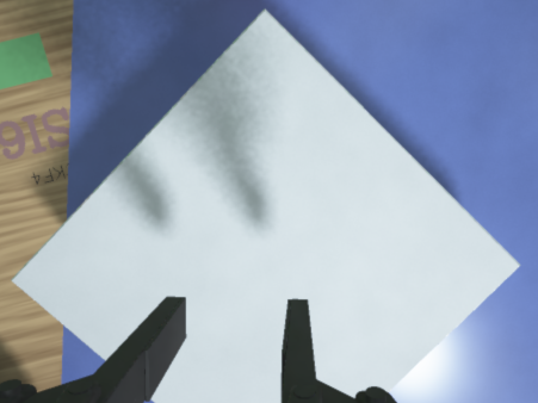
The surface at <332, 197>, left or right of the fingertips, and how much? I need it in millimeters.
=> Right 35 millimeters.
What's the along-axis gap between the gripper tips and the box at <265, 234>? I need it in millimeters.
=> 47 millimeters.
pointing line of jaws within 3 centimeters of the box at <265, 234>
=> Yes.
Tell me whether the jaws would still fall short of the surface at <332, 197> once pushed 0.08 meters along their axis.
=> No.
